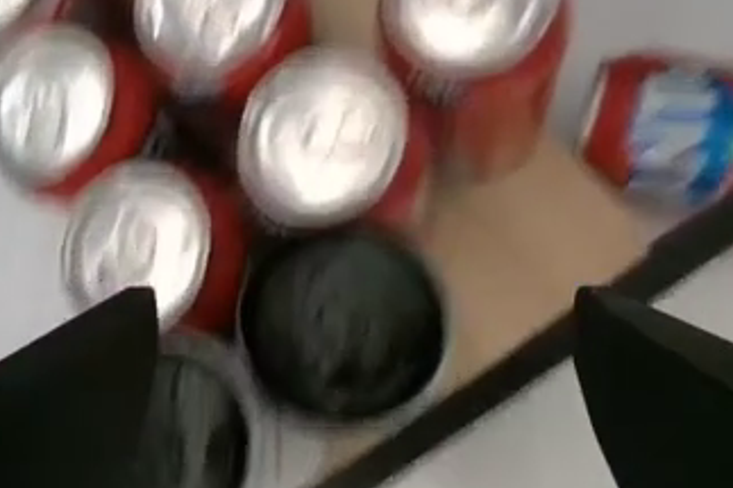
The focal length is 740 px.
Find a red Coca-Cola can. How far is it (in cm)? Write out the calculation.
Position in the image: (473, 1)
Opposite edges: (379, 21), (558, 73)
Size in pixels = sqrt((558 - 379)**2 + (73 - 21)**2) = 186 px
True size ~ 6.1 cm
Depth = focal length * true size / size in pixels = 740 * 6.1 / 186 = 24.3 cm
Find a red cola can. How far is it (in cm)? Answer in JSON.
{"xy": [73, 116], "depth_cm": 25.8}
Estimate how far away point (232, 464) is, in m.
0.183
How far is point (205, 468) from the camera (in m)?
0.185
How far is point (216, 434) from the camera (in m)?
0.186
